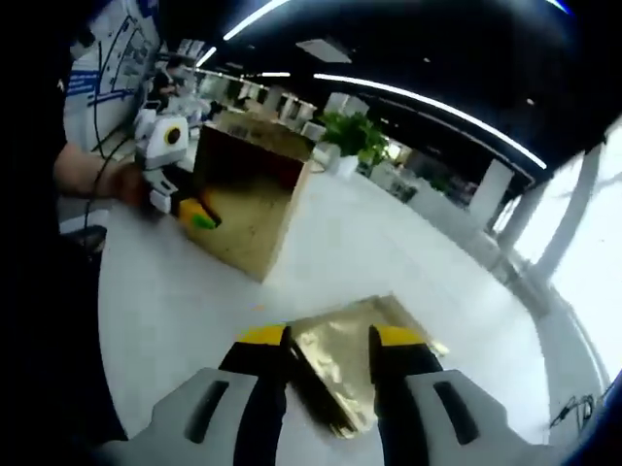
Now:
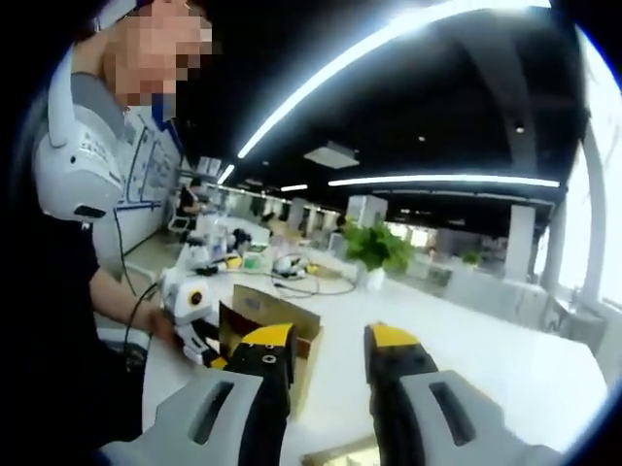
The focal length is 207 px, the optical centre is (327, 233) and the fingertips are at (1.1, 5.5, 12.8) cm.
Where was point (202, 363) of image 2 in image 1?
[170, 210]
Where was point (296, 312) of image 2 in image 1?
[286, 140]
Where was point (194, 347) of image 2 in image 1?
[163, 189]
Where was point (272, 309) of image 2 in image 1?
[261, 139]
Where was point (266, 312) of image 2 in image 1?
[253, 141]
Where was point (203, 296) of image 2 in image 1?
[181, 134]
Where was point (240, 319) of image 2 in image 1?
[225, 141]
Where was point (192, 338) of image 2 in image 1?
[162, 181]
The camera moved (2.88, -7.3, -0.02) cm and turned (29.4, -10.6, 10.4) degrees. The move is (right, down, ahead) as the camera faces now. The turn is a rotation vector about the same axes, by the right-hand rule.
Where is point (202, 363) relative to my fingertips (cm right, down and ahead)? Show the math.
Same point in image 1: (170, 210)
Lens distortion: too large to triangulate
Depth ≈ 20.7 cm
Right of the camera ≈ -17.5 cm
Down from the camera ≈ 18.3 cm
From the fingertips = (right, down, depth) - fingertips = (-17.5, 18.3, 20.7) - (1.1, 5.5, 12.8) = (-18.6, 12.8, 7.9) cm
Between the fingers? no
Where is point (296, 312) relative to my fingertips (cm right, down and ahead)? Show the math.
Same point in image 1: (286, 140)
Lens distortion: too large to triangulate
Depth ≈ 21.8 cm
Right of the camera ≈ -3.4 cm
Down from the camera ≈ 8.8 cm
From the fingertips = (right, down, depth) - fingertips = (-3.4, 8.8, 21.8) - (1.1, 5.5, 12.8) = (-4.5, 3.3, 9.0) cm
Between the fingers? no
